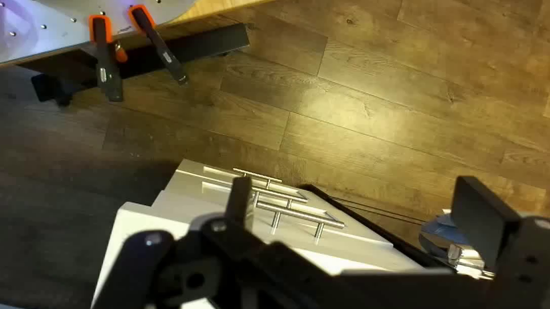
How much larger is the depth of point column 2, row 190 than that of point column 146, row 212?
0.84m
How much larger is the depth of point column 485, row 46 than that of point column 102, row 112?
0.24m
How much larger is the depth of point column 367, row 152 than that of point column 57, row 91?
0.28m
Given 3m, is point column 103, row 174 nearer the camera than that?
yes
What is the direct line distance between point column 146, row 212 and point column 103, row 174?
1.00m
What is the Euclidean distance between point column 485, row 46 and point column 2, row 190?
1.89m
